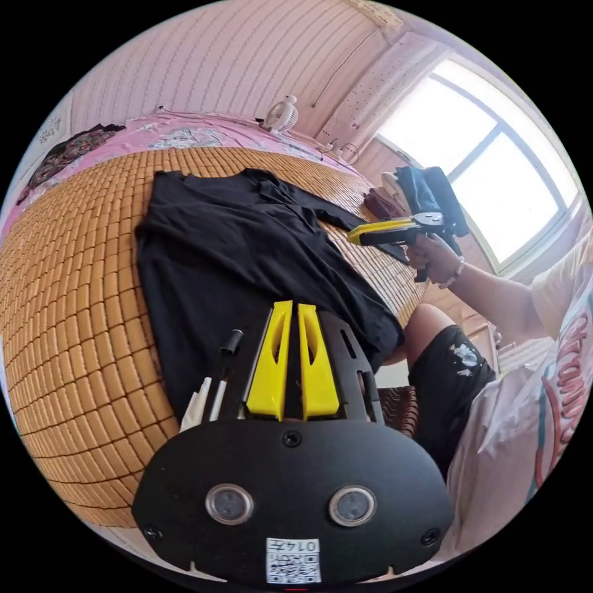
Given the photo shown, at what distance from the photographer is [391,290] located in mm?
437

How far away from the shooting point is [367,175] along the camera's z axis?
1.521 m

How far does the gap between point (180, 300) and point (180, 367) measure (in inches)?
3.17

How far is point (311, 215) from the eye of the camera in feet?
1.287

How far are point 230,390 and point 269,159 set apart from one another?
0.756 meters

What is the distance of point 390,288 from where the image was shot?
1.432 ft

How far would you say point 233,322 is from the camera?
0.208 meters

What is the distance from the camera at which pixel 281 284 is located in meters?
0.264

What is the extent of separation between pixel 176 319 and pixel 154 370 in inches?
2.58

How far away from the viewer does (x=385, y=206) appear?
25.65 inches

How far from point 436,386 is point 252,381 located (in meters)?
0.425

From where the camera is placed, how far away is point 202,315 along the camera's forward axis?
19.2 cm

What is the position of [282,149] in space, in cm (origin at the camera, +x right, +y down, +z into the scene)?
(-8.8, -79.1, 68.9)

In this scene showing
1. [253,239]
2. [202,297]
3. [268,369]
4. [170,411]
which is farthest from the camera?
[253,239]

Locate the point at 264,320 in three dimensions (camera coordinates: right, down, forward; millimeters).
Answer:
(-21, 11, 102)

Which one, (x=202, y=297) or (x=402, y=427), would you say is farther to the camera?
(x=402, y=427)

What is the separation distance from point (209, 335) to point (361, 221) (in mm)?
568

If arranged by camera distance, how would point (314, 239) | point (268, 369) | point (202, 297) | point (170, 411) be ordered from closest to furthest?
point (268, 369), point (170, 411), point (202, 297), point (314, 239)

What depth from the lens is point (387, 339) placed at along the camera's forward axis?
33.3cm

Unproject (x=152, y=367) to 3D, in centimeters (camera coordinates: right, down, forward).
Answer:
(-16.4, 7.2, 14.3)

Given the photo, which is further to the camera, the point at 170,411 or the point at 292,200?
the point at 292,200

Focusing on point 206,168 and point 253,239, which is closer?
point 253,239
